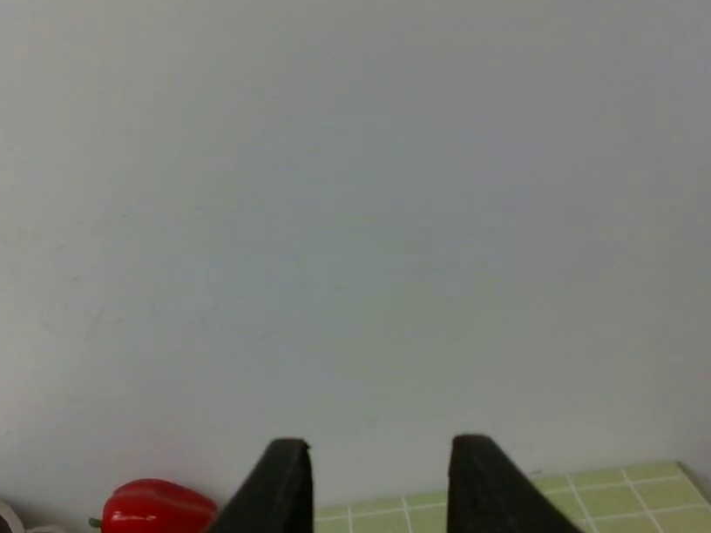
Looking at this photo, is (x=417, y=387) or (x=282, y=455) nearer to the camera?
(x=282, y=455)

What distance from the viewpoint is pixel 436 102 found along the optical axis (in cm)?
53.4

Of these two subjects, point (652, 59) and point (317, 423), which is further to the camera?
point (317, 423)

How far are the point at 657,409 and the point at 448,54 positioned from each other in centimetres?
34.0

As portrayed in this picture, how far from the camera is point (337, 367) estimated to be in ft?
1.989

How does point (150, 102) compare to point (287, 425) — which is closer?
point (150, 102)

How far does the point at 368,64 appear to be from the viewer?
52.0cm

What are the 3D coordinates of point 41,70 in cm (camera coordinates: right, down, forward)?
(-19.9, -12.4, 50.6)

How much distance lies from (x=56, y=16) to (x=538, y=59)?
1.011ft

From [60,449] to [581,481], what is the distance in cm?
41.9

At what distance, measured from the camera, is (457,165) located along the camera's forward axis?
553 millimetres

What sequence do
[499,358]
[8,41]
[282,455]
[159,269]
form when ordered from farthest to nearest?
[499,358] → [159,269] → [8,41] → [282,455]

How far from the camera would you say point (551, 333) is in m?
0.611

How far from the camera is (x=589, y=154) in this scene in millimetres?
558

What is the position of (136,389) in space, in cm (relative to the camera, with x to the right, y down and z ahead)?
(-16.6, 9.4, 59.7)

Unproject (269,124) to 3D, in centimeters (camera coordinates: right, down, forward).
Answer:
(-5.7, -9.5, 53.1)

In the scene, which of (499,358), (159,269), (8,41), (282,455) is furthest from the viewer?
(499,358)

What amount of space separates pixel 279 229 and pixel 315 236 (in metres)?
0.026

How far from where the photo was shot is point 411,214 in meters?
0.563

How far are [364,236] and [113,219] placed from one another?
175 millimetres

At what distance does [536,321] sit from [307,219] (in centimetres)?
19.4

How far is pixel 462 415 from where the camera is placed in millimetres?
633

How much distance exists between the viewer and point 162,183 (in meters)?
0.540
